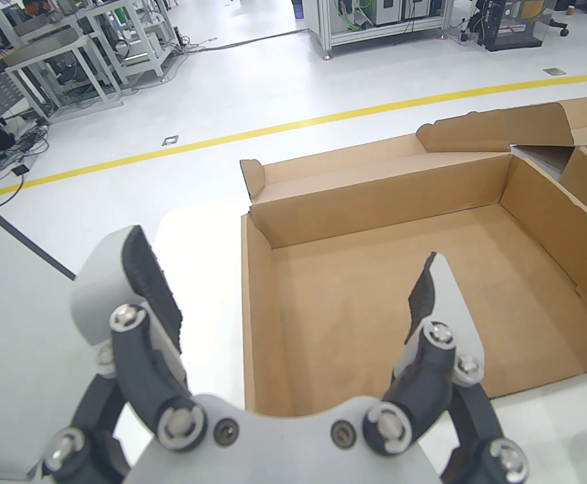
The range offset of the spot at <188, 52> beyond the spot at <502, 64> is 5.2 ft.
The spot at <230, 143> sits 6.6 ft from the camera.
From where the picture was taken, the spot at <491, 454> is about 0.2 ft away.
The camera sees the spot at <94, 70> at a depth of 10.1 ft.
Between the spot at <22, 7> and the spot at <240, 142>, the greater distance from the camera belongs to the spot at <22, 7>.
